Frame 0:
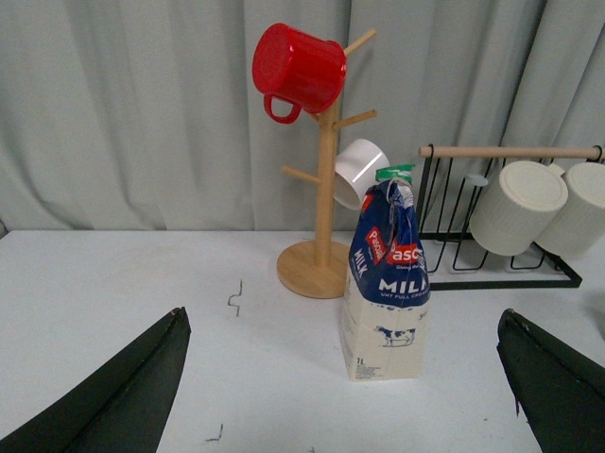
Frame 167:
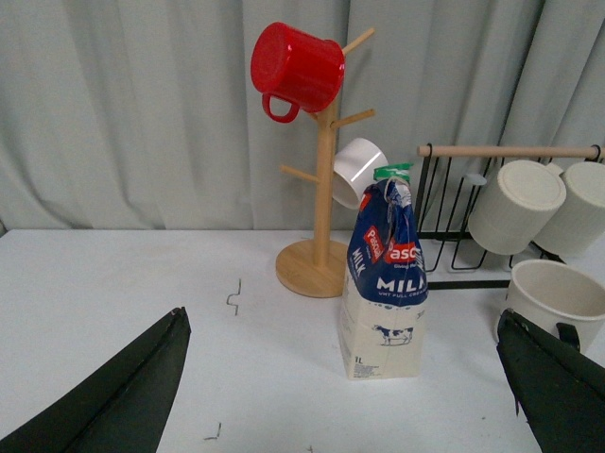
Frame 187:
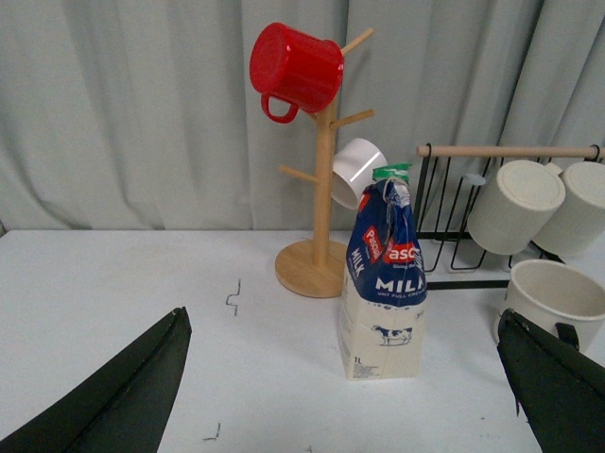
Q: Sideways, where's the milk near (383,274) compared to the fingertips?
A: right: 58 millimeters
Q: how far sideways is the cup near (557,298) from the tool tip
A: right: 282 millimeters
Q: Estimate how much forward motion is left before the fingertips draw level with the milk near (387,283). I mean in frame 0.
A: 173 millimeters
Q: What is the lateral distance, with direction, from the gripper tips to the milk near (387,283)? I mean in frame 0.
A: right: 62 millimeters
